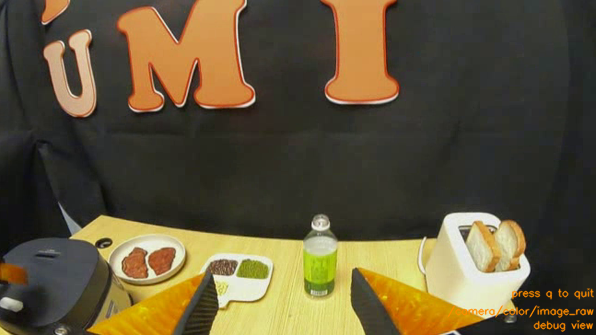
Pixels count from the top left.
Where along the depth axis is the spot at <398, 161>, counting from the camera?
652 mm
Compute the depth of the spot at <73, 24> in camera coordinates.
585 mm
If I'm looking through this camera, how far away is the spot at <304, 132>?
656 mm
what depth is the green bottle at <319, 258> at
467 mm
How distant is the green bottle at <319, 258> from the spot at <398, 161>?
325 mm
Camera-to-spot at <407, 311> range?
105 mm
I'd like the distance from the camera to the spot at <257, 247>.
707 mm
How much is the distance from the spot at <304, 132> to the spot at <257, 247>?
337 mm
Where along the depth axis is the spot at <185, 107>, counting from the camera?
667 mm
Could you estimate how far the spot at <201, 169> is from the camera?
738 mm
